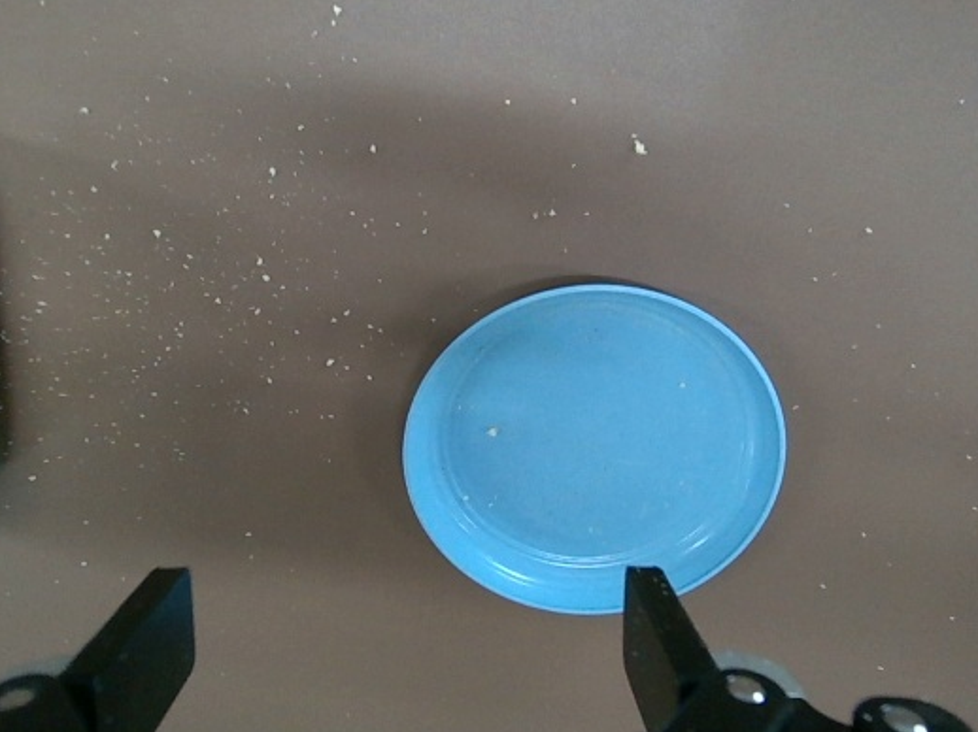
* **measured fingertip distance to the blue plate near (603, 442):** 9.9 inches
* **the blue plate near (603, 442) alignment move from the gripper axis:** 3.5 inches to the right, 1.3 inches down
